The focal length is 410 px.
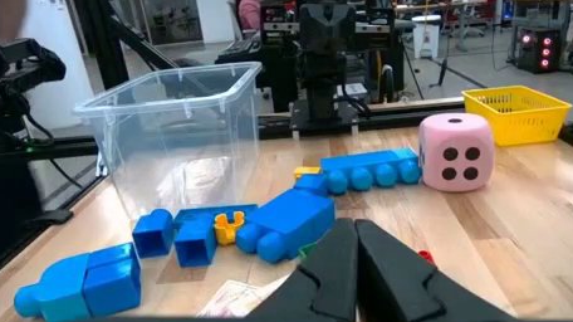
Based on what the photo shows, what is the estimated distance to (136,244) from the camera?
43.6 cm

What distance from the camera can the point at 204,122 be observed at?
17.54 inches

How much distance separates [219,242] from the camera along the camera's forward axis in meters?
0.442

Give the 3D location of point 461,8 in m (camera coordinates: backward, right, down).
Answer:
(-4.748, 2.108, -1.832)

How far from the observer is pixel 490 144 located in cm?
46.0

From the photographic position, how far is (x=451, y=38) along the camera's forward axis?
17.713ft

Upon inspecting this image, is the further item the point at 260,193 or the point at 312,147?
the point at 312,147

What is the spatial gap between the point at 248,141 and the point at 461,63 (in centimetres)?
493.4

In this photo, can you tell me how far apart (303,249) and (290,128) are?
36.7 cm

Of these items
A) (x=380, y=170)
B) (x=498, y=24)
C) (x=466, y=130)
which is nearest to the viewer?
(x=466, y=130)

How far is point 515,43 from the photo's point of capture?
4.426 m

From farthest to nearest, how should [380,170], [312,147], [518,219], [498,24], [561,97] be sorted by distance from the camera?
[498,24] → [561,97] → [312,147] → [380,170] → [518,219]

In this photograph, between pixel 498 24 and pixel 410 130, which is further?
pixel 498 24

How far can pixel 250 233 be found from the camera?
0.411 m

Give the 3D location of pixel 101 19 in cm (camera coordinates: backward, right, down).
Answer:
(-69.9, -30.6, -23.4)

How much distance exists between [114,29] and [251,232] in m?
0.491

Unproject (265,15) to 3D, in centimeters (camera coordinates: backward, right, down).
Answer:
(-56.0, -2.7, -19.7)

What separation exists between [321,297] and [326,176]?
449 millimetres

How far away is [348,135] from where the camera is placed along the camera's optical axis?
72.9 cm

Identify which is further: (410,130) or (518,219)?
(410,130)

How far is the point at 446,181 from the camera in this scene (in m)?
0.482

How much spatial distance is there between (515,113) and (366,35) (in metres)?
0.250

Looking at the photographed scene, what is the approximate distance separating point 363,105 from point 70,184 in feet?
1.702
